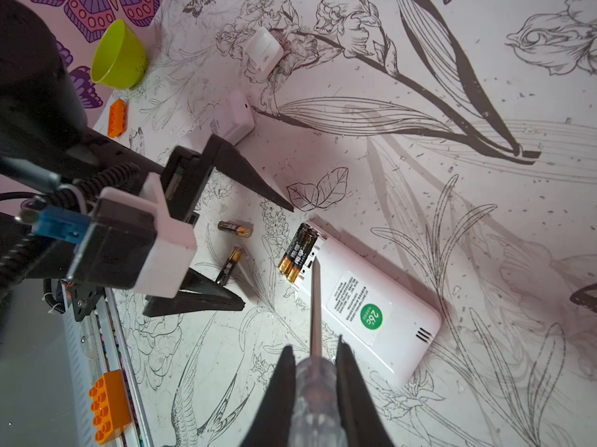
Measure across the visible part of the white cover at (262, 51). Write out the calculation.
Real span ≈ 4.8 cm
Edge pixels: (249, 68), (274, 38)
Span in pixels = √((274 - 249)² + (68 - 38)²) = 39 px
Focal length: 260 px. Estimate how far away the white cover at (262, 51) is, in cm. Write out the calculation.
Depth = focal length · real span / span in pixels = 260 · 4.8 / 39 = 32.0 cm
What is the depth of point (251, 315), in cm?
25.2
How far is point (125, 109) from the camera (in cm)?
48.7
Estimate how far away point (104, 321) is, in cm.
38.1
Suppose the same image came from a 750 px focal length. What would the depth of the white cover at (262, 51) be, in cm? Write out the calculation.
Depth = focal length · real span / span in pixels = 750 · 4.8 / 39 = 92.3 cm
